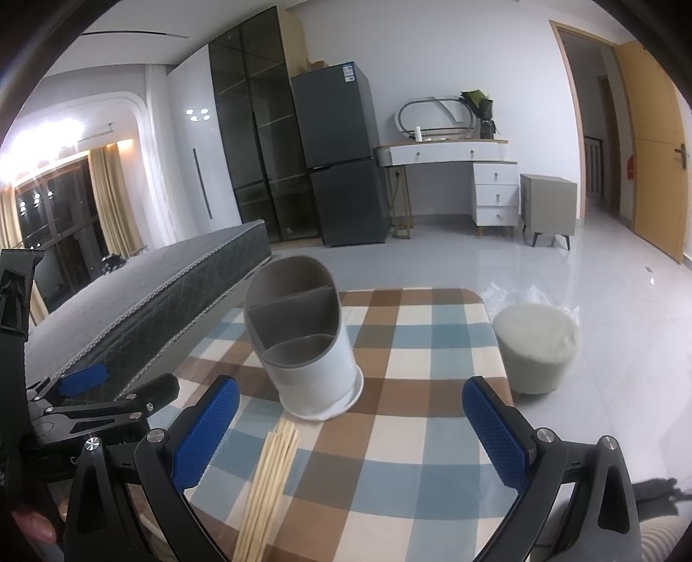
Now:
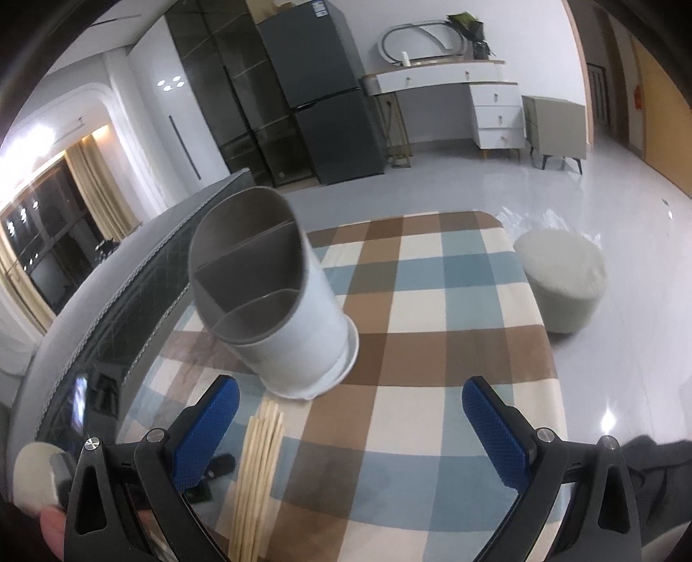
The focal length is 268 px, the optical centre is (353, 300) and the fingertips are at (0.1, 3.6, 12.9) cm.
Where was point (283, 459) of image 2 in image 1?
[297, 465]
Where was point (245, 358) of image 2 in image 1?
[278, 380]
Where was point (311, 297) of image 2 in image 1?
[339, 342]
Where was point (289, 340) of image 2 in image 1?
[318, 371]
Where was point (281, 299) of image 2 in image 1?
[319, 340]
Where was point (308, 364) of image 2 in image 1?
[326, 392]
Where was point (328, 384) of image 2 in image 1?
[337, 411]
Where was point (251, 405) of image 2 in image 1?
[269, 423]
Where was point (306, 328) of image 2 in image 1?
[332, 364]
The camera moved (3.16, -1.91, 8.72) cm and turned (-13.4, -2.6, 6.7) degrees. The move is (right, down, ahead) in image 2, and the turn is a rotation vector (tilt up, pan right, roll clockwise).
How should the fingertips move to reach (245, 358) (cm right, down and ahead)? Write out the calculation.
Same point in image 1: (278, 380)
Lens distortion: too large to triangulate
Depth by eye ≈ 20.6 cm
Right of the camera ≈ -9.0 cm
Down from the camera ≈ 4.8 cm
From the fingertips = (right, down, depth) − fingertips = (-9.0, 4.8, 20.6) − (0.1, 3.6, 12.9) = (-9.1, 1.2, 7.7) cm
Is that point where the fingertips would close? no
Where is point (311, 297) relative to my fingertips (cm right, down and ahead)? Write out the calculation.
Same point in image 1: (339, 342)
Lens distortion: small
Corrected for the turn = (339, 342) rotated by (13.4, 2.6, -6.7) degrees = (353, 280)
Shift in x = 353 − 311 = 42 px
Pixels from centre = 353 − 353 = 0 px
Depth = (focal length × move right − pixels from centre × move ahead) / shift = (268 × 3.16 − 0 × 8.72) / 42 = (846.88 − 0) / 42 = 846.88 / 42 = 20.2 cm
Right of the camera = (x − centre x) × depth / focal length = (311 − 353) × 20.2 / 268 = -3.2 cm
Down from the camera = (y − centre y) × depth / focal length = (297 − 300) × 20.2 / 268 = -0.2 cm
From the fingertips = (right, down, depth) − fingertips = (-3.2, -0.2, 20.2) − (0.1, 3.6, 12.9) = (-3.3, -3.8, 7.3) cm
Is that point where the fingertips would close? no
